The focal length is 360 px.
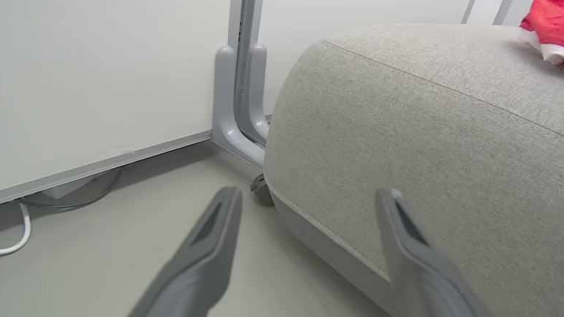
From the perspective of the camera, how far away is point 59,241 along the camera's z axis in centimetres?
54.4

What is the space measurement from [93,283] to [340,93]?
0.41 m

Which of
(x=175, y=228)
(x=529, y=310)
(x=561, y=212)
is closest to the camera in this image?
(x=561, y=212)

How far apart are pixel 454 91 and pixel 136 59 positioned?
0.45 metres

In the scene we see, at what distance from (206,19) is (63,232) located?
398mm

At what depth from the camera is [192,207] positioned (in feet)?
2.10

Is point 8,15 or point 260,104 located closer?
point 8,15

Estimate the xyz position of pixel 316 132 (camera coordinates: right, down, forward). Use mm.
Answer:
(41, -31, 416)

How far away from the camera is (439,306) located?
0.195 ft

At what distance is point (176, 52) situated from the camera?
1.935 feet

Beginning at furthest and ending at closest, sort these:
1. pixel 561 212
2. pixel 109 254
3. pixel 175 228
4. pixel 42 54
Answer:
pixel 175 228 > pixel 109 254 > pixel 42 54 > pixel 561 212

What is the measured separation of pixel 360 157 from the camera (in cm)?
37.6

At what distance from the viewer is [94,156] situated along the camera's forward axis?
0.57 meters

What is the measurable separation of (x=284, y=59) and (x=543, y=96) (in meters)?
0.57

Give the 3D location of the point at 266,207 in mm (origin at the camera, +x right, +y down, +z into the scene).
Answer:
(-28, 90, 663)

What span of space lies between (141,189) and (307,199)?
0.35m

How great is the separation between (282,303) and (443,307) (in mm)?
468

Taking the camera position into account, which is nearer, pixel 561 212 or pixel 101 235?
pixel 561 212

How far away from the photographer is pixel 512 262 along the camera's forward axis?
0.28 meters

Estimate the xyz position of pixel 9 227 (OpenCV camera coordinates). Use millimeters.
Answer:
(-400, 102, 550)

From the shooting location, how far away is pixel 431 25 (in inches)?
17.21

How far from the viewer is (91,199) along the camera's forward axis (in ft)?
2.03

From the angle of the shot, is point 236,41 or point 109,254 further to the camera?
point 236,41
